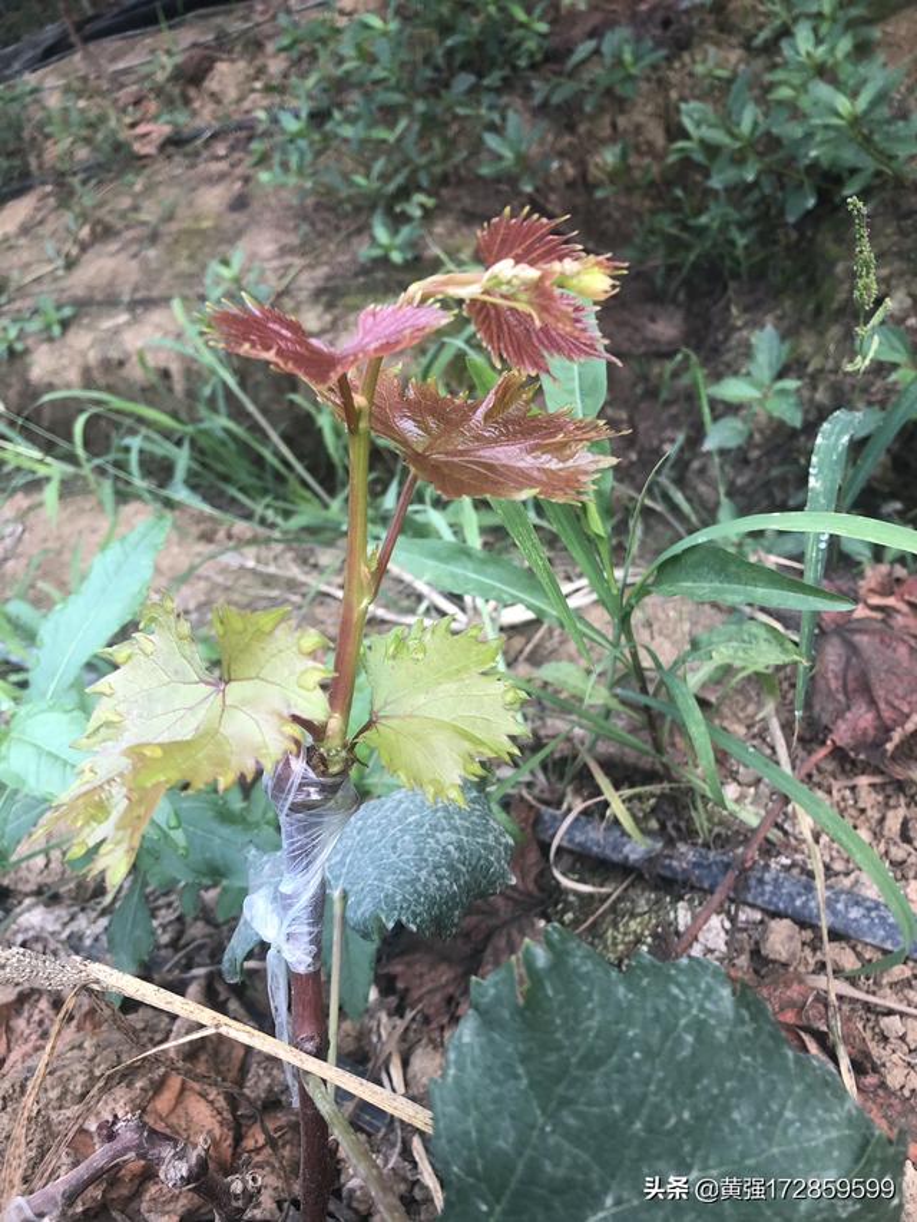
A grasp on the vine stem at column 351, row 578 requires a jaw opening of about 0.2 inches.
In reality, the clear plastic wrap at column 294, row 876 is 0.7 inches wide.
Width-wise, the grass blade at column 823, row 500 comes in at 0.4 inches.
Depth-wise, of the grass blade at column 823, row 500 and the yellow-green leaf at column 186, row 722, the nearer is the yellow-green leaf.
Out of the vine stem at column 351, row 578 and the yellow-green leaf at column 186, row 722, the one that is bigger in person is the vine stem.
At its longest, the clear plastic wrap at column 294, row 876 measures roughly 3.2 inches.
